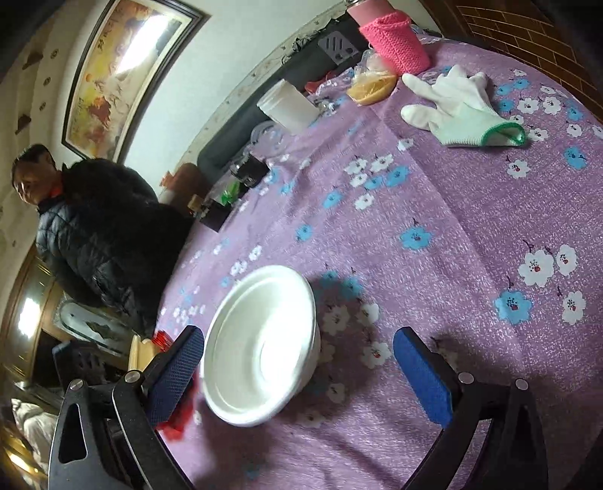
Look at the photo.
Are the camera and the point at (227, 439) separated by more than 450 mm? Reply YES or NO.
NO.
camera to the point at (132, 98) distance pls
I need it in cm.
117.8 cm.
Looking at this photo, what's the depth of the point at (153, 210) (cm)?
60.3 cm.
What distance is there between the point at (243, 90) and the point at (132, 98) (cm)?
99.7 cm.
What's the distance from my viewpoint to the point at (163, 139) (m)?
1.576 m.
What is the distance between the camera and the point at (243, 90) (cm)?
130.7 cm.
